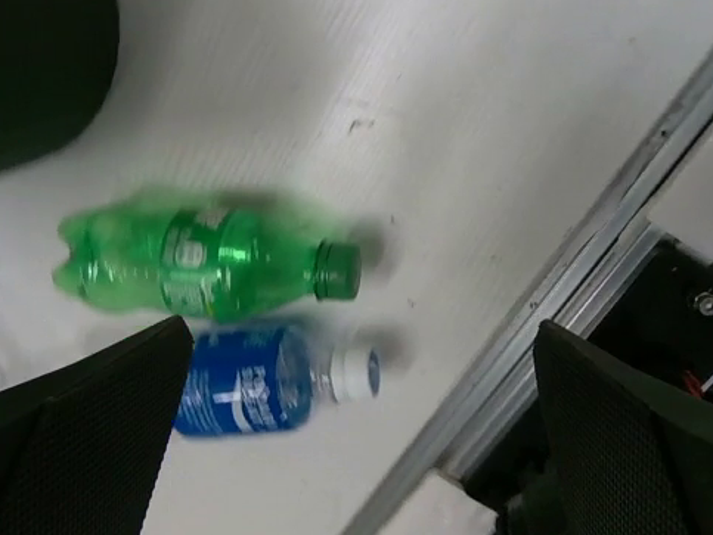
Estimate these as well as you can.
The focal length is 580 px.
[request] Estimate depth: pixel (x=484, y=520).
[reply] 38.0 centimetres
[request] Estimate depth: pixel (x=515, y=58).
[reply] 28.2 centimetres
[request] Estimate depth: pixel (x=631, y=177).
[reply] 29.1 centimetres
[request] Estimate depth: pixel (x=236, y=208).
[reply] 33.8 centimetres
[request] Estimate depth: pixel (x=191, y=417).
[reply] 32.1 centimetres
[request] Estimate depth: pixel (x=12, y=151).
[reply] 31.0 centimetres
